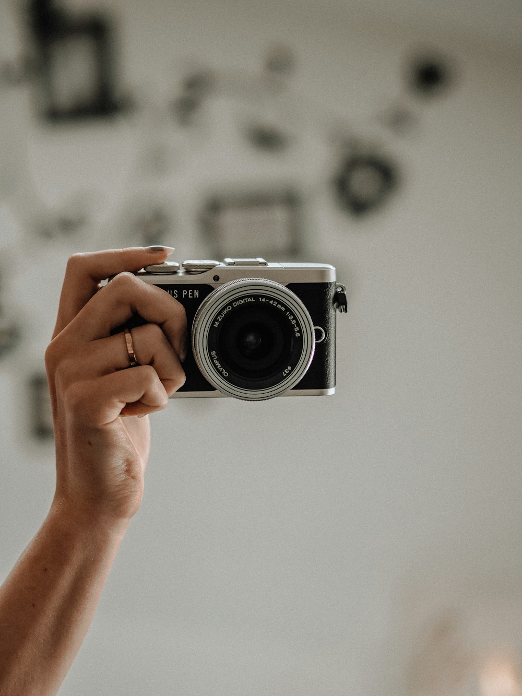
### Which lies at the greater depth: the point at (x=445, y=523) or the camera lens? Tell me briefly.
My answer is the point at (x=445, y=523).

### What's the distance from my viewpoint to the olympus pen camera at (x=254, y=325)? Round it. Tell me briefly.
35 centimetres.

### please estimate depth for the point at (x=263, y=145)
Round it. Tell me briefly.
Estimated at 47 centimetres.

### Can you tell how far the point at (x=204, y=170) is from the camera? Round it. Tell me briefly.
Depth: 47 centimetres.

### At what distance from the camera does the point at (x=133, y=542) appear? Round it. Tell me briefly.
50 centimetres or so.

